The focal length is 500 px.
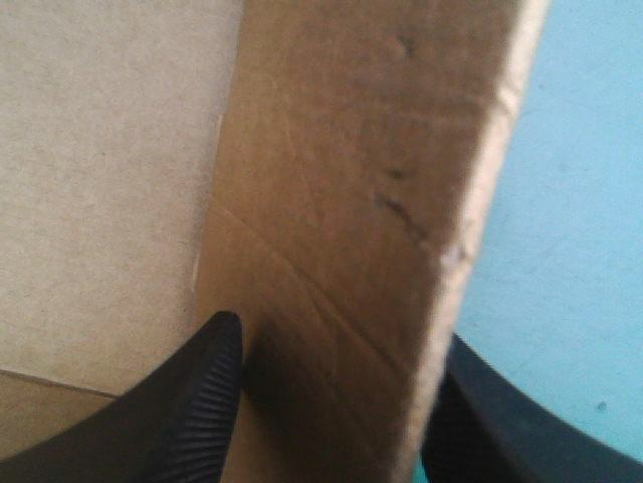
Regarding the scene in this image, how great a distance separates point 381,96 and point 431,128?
0.01m

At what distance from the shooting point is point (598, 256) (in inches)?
6.64

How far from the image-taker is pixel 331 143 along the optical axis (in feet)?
0.33

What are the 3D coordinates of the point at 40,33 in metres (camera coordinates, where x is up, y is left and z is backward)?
(0.054, 0.083, -0.148)

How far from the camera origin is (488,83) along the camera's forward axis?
0.236 feet

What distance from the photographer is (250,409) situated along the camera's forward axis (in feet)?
0.41

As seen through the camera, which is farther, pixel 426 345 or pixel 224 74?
pixel 224 74

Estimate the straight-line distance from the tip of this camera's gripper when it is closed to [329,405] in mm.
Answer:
25

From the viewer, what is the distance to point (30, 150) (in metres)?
0.15

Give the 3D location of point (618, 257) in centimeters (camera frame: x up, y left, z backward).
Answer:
(-1.3, -10.0, -16.8)

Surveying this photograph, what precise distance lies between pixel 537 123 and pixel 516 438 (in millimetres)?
117

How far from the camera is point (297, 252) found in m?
0.11

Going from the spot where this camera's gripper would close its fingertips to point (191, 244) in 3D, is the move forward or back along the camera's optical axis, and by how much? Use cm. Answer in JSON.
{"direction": "forward", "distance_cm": 3.9}

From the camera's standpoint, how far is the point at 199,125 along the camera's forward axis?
0.15 meters

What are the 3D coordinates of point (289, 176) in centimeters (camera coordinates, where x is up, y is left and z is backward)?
(1.0, 0.7, -11.5)

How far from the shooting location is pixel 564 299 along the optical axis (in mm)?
173

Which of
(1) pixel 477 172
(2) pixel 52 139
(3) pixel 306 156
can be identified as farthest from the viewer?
(2) pixel 52 139

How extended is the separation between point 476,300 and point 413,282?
106 mm

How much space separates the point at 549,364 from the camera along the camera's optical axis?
0.18 metres

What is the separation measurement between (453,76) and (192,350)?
6.9 cm

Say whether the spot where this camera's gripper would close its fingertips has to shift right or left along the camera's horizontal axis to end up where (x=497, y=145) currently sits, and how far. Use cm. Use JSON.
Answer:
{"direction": "right", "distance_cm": 2.4}

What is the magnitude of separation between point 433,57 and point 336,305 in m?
0.05

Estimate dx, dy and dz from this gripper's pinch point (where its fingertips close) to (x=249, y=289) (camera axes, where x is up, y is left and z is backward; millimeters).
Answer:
(13, 20, -8)

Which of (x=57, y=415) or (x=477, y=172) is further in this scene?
(x=57, y=415)

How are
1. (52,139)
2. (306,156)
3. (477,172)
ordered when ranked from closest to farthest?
(477,172) → (306,156) → (52,139)

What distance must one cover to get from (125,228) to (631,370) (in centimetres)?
18.0

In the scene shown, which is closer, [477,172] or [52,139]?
[477,172]
